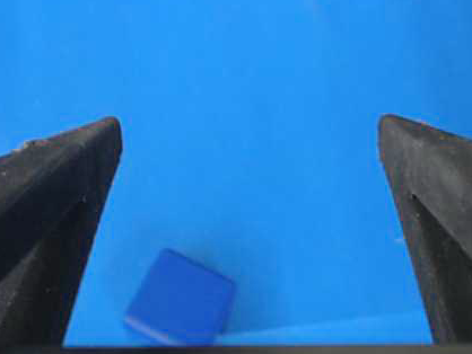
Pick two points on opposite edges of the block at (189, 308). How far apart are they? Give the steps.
Physical size ≈ 4.5 cm
Edge pixels: (141, 284), (225, 326)
Size in the image = √((225 - 141)² + (326 - 284)²) = 94 px
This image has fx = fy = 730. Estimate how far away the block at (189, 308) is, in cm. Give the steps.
Distance from the camera = focal length × physical size / size in the image = 730 × 4.5 / 94 = 34.9 cm
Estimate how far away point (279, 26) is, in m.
0.448
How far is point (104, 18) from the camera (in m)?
0.439
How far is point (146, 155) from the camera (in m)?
0.409
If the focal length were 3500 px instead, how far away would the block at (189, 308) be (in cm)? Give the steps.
Distance from the camera = focal length × physical size / size in the image = 3500 × 4.5 / 94 = 167.6 cm
